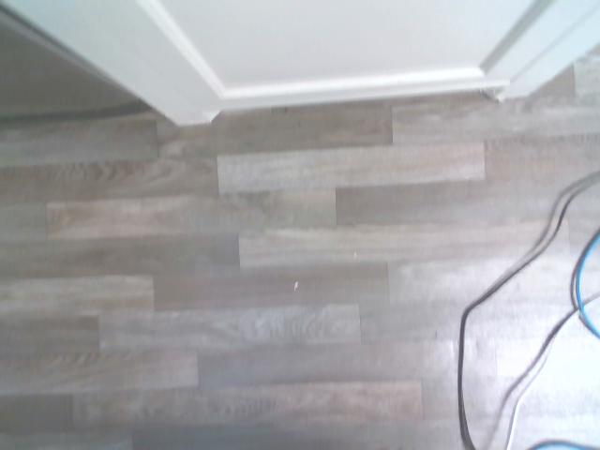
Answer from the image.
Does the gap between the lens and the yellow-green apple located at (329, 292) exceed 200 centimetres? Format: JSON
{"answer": null}
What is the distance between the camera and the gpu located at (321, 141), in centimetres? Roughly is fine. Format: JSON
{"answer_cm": null}
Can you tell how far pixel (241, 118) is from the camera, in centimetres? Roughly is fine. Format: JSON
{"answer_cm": 91}
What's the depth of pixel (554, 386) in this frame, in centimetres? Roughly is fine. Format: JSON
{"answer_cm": 88}
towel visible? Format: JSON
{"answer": false}
